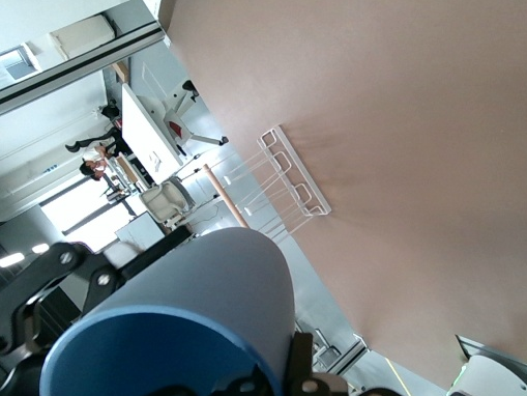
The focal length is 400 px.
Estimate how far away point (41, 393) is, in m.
0.122
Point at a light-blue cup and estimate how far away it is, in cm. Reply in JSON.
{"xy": [205, 315], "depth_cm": 11.5}
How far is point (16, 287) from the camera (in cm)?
24.9
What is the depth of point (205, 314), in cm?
11.5
